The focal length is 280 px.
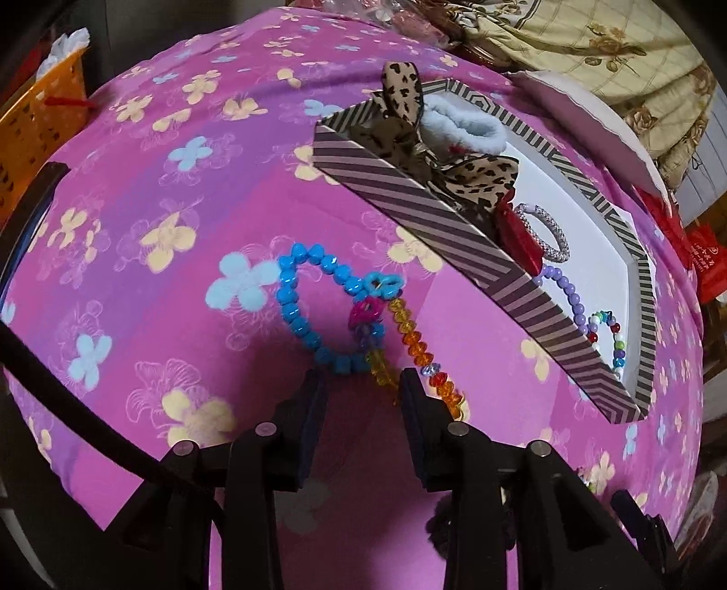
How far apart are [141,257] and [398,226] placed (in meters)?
0.17

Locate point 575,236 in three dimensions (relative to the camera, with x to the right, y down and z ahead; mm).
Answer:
(216, -70, 220)

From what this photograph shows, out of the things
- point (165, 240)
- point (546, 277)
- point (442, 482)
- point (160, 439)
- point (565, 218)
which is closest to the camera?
point (442, 482)

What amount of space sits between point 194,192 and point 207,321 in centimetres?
9.5

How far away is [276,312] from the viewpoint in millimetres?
136

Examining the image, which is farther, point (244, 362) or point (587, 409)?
point (587, 409)

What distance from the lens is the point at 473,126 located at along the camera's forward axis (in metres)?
0.18

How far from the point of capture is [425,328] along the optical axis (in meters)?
0.15

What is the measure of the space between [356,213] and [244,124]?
0.452ft

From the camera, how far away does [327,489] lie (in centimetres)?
10.9

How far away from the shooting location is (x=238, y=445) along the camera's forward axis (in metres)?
0.07

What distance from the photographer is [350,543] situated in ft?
0.33

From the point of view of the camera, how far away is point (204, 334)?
12.3 cm

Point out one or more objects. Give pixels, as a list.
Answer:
- orange bead strand [414, 350]
- blue bead bracelet [296, 309]

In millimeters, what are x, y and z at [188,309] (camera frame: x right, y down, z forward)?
(-92, 3, 126)

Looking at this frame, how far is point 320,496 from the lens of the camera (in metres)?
0.11

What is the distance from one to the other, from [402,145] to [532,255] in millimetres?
111

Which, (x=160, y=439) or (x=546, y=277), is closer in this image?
(x=160, y=439)
